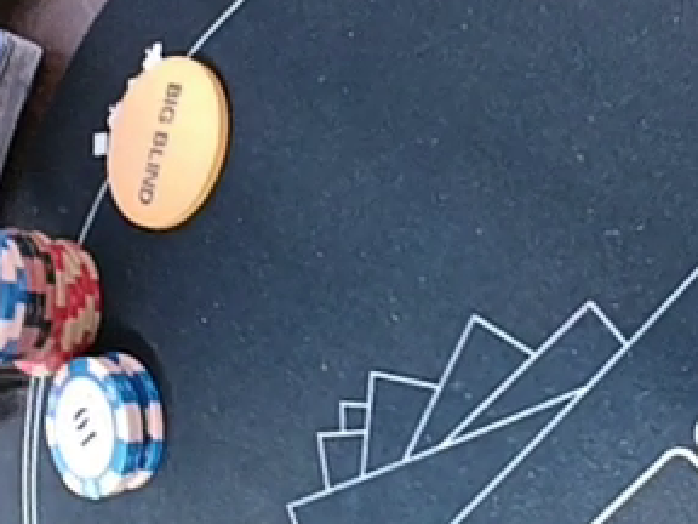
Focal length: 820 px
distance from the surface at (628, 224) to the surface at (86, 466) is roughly 6 inches
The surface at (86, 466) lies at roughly 9 inches from the camera.
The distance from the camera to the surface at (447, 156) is 7 inches.
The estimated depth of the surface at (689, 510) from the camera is 6 inches.
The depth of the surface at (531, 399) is 6 inches.
